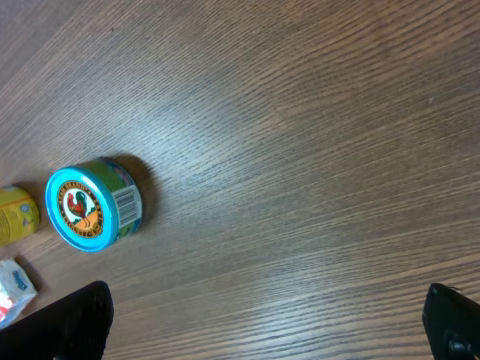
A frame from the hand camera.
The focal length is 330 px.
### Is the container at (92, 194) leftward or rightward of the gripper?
left

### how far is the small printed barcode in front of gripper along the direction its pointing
0.154 meters

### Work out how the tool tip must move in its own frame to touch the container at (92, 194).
left 0.135 meters / down 0.042 meters / forward 0.147 meters

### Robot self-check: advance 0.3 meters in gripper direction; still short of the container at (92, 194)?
nope

